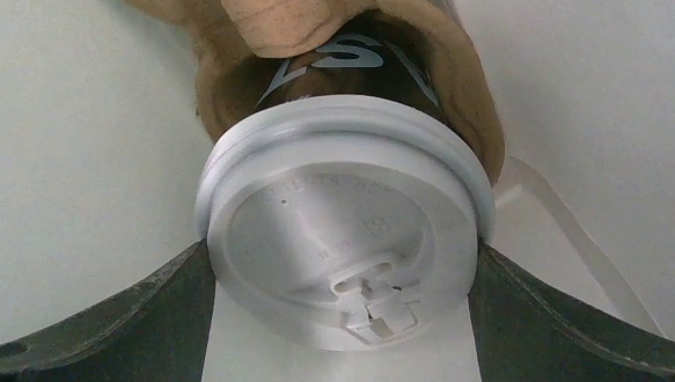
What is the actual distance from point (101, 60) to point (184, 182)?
6.4 cm

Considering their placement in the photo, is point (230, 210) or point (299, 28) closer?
point (230, 210)

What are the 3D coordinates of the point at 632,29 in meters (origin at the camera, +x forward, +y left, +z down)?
(0.241, -0.145, -0.079)

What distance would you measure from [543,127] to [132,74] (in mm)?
200

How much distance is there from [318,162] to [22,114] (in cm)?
15.5

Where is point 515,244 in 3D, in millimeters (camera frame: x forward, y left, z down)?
(296, -107, 32)

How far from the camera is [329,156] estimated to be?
12.0cm

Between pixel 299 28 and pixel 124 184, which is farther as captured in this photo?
pixel 124 184

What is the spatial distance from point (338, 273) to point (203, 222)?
4.2 centimetres

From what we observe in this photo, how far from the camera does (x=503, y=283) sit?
11.3 cm

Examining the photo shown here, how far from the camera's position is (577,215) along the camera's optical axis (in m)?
0.292

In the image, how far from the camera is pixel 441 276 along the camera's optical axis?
144 millimetres

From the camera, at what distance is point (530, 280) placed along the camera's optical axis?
10.8cm

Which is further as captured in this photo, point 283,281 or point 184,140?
point 184,140

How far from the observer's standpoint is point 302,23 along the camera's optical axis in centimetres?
16.3

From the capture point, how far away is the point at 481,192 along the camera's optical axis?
13.5 centimetres

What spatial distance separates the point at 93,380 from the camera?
0.238 ft

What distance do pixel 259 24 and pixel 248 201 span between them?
0.218ft

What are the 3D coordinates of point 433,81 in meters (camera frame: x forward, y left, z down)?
(0.178, -0.034, -0.039)

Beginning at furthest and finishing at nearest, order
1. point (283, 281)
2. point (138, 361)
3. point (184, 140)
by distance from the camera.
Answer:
point (184, 140) > point (283, 281) > point (138, 361)

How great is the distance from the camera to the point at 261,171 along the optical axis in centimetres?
12.4

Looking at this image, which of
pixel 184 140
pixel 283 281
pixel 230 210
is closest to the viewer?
pixel 230 210

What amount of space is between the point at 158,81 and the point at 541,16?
175 mm
